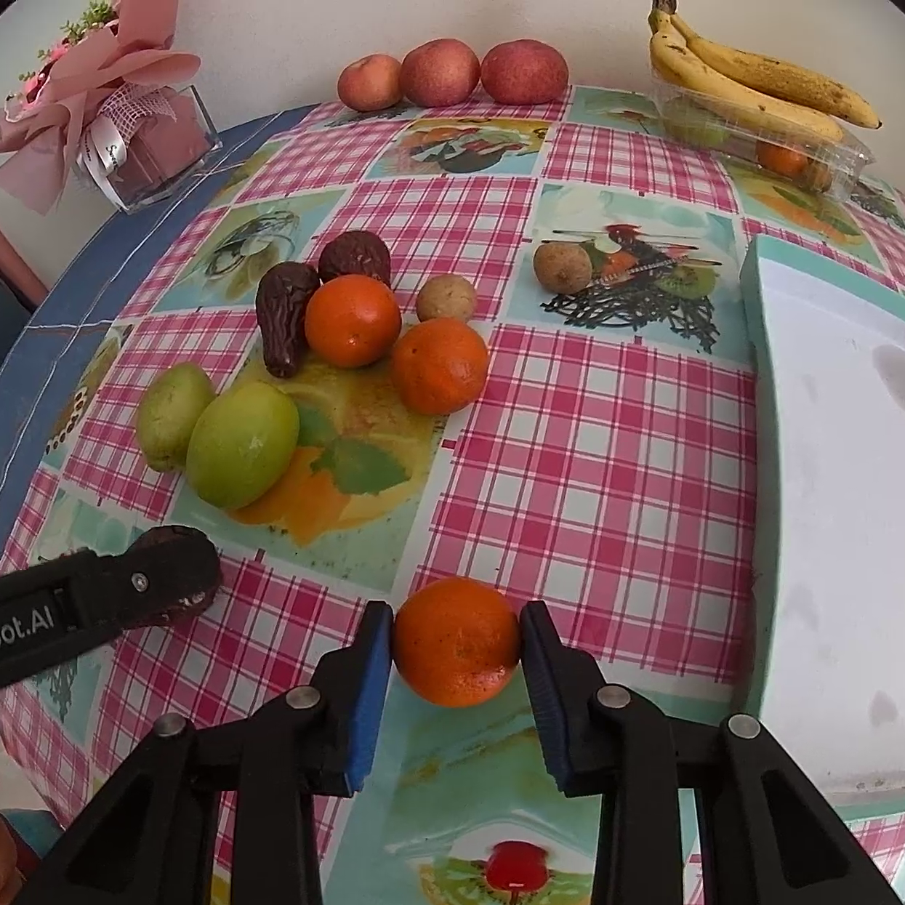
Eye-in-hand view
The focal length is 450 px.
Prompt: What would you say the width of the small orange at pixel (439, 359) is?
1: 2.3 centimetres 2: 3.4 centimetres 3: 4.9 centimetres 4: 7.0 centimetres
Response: 2

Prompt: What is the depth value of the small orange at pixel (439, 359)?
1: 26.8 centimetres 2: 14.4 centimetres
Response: 2

